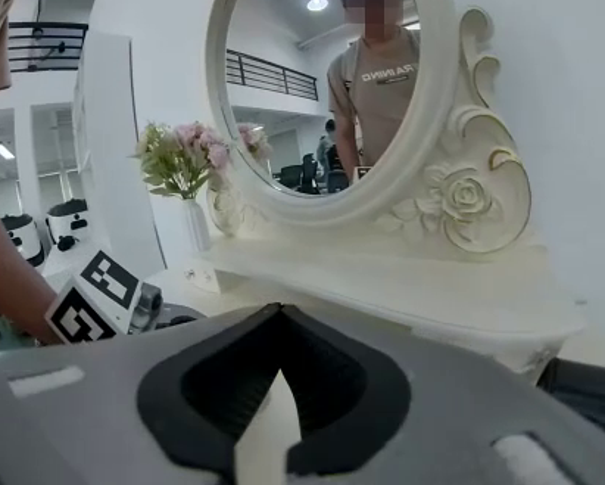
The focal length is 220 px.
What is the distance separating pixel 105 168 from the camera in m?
0.784

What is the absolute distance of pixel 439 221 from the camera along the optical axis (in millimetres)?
282

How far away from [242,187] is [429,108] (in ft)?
1.254

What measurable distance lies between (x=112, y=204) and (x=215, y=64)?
0.890 m

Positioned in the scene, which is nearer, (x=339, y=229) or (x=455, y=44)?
(x=455, y=44)

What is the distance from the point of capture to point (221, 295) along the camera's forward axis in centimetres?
48.2

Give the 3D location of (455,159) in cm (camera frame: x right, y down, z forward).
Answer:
(19.5, -9.6, 24.1)

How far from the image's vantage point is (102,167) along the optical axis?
2.531ft

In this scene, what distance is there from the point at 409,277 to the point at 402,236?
0.214 feet

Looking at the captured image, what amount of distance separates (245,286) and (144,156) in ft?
1.246

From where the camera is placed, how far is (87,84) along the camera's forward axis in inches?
23.33

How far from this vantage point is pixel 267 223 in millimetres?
473

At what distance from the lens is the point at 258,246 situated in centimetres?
48.0

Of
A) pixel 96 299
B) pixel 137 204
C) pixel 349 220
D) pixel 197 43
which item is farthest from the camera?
pixel 137 204

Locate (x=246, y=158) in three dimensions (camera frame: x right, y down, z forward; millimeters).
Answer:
(-129, -193, 478)

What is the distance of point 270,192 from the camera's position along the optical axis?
44.4cm

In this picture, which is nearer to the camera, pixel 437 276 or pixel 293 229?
pixel 437 276

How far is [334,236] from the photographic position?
1.263 ft

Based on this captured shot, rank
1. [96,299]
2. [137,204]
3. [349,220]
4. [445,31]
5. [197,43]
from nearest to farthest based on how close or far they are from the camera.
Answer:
[96,299], [445,31], [349,220], [197,43], [137,204]

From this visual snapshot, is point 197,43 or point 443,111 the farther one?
point 197,43

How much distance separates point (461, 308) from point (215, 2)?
0.726 meters

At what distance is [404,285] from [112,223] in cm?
121.8

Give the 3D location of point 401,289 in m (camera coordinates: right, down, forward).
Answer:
(0.122, 0.061, 0.271)
